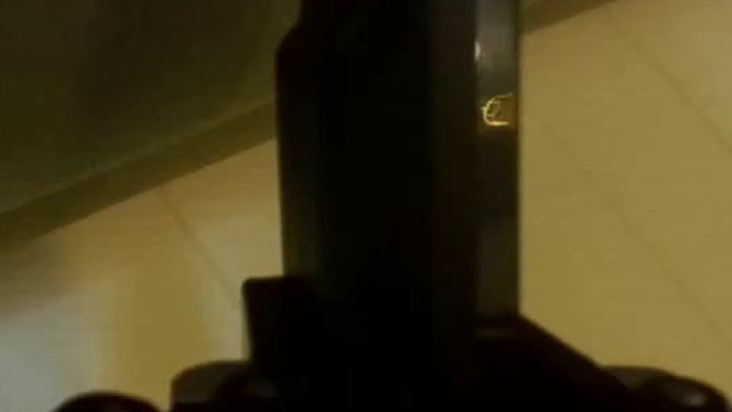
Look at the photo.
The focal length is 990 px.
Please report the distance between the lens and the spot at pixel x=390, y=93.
5.4 inches
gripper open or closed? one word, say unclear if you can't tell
Unclear
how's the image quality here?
dim, blurry, yellowish light
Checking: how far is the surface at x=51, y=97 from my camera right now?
7.2 inches
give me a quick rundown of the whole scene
A tall, nearly black shape fills the middle of the view, with a small gold-coloured mark or reflection on its right side and dark rounded parts along the bottom edge. Behind it is a pale yellowish surface with thin diagonal lines, like tiles. A darker band runs diagonally along its edge, with a dark plain area at the upper left.
